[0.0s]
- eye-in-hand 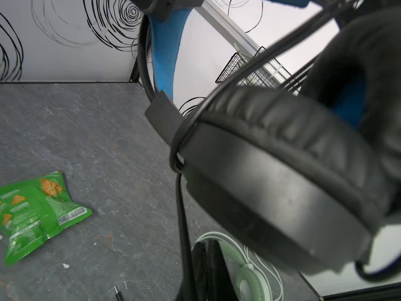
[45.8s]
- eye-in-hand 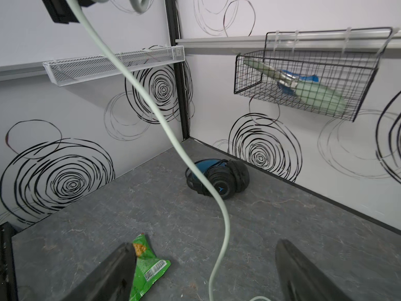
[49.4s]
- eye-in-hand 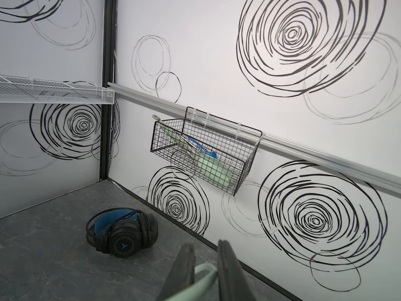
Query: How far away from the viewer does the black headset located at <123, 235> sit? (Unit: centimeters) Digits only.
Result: 50.2
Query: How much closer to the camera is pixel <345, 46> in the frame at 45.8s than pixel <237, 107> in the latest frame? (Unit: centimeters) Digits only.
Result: 16.4
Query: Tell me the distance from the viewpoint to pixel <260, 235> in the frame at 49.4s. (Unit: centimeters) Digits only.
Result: 59.1
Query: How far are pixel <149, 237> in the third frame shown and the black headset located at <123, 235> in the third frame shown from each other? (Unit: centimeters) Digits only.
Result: 7.2
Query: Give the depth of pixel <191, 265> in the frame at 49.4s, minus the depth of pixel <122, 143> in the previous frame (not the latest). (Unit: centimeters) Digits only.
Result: -67.0
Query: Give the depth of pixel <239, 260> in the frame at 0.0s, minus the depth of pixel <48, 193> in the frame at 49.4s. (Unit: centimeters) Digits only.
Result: -22.6
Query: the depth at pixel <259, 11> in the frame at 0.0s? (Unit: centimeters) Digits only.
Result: 52.9
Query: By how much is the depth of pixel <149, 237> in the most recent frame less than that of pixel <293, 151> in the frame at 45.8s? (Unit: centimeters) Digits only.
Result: 8.2
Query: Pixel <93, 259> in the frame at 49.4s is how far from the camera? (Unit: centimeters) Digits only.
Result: 51.0
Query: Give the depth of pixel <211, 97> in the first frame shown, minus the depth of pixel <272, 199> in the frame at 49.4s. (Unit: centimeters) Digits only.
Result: -46.8
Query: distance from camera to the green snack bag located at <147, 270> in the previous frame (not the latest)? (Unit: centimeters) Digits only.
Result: 37.3
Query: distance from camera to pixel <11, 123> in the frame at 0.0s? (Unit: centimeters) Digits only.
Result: 42.8
